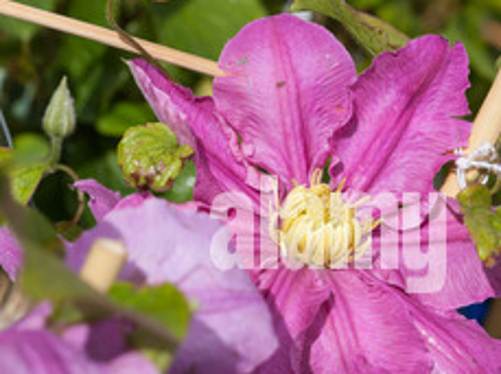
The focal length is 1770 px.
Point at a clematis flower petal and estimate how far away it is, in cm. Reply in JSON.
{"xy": [200, 281], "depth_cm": 33.7}
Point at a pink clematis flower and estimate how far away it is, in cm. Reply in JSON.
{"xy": [338, 256], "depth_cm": 38.8}
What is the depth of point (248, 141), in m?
0.39
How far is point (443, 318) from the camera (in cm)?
38.5
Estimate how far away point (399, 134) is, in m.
0.39
